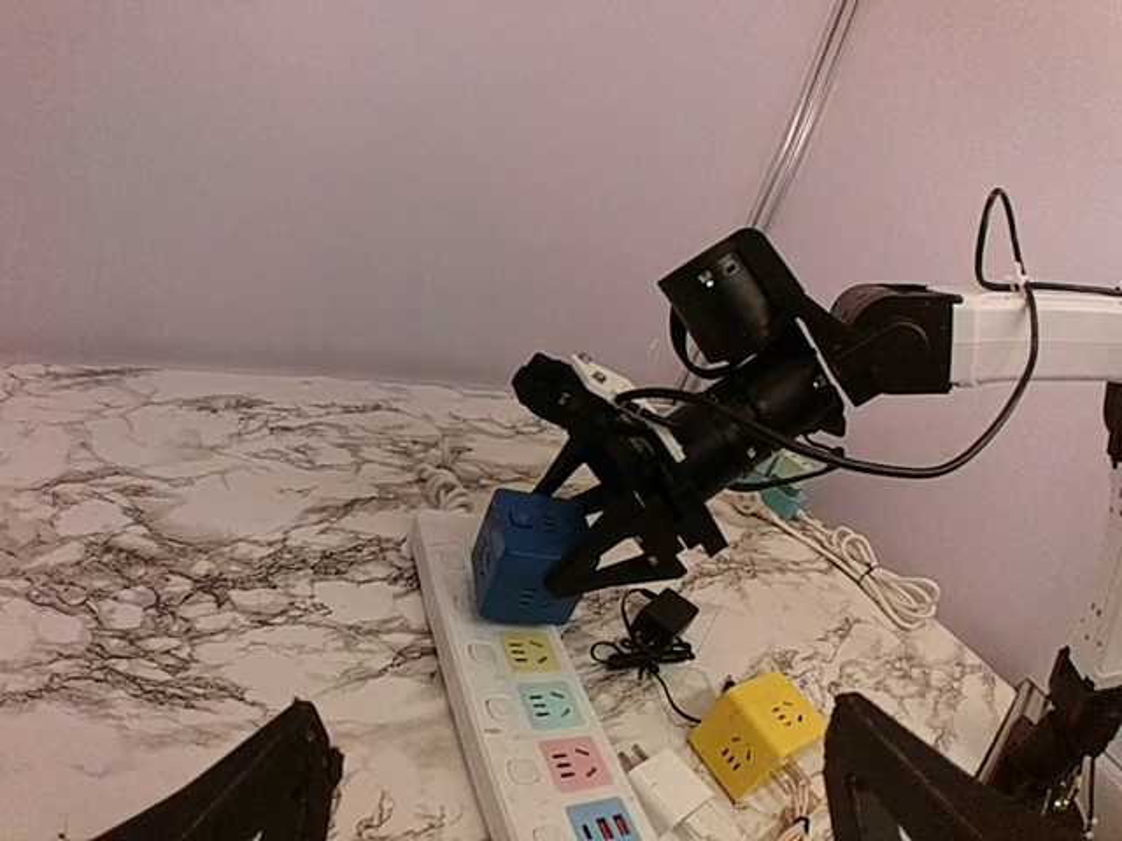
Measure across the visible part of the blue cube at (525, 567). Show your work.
Real span ≈ 8.2 cm
Endpoints: (519, 623), (534, 494)
Span in pixels = √((534 − 519)² + (623 − 494)²) = 130 px
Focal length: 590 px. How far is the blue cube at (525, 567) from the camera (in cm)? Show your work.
Depth = focal length × real span / span in pixels = 590 × 8.2 / 130 = 37.2 cm
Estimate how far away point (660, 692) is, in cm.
39.7
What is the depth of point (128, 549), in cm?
31.7
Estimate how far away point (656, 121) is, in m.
0.728
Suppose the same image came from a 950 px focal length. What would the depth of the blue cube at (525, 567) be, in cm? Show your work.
Depth = focal length × real span / span in pixels = 950 × 8.2 / 130 = 59.9 cm
